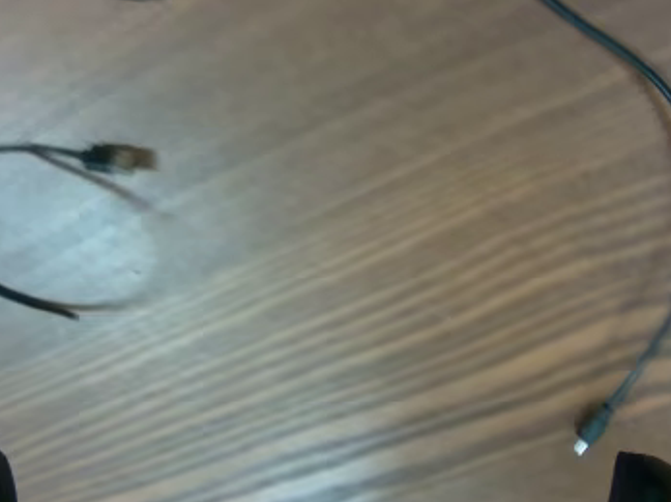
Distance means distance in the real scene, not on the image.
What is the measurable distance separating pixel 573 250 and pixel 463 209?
0.053 m

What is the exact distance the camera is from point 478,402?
309mm

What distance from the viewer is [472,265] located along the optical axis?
300 mm

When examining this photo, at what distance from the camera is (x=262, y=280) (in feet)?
1.069

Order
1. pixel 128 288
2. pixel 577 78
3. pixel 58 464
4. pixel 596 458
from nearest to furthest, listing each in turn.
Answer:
pixel 577 78 → pixel 596 458 → pixel 128 288 → pixel 58 464

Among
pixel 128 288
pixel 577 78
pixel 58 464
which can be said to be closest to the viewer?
pixel 577 78

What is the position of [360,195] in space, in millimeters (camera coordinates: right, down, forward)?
(12, -27, 308)

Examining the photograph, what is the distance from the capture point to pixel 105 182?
339 millimetres

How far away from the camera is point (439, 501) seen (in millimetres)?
321

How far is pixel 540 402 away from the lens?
302 millimetres

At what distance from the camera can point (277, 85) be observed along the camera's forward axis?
31.0cm

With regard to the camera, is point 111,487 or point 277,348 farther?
point 111,487

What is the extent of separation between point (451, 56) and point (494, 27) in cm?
2.2

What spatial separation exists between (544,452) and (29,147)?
12.45 inches

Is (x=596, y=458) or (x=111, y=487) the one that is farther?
(x=111, y=487)

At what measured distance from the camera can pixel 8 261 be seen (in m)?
0.359

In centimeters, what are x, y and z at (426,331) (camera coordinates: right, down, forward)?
(4.5, 4.0, 31.0)

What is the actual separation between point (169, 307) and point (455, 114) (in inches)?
7.10

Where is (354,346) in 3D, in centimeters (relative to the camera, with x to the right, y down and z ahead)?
(1.0, 4.9, 31.9)

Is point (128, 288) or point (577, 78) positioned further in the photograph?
point (128, 288)

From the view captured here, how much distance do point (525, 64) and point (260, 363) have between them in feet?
0.646

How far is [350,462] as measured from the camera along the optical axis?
32.9 cm

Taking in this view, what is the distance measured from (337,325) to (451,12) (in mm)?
159
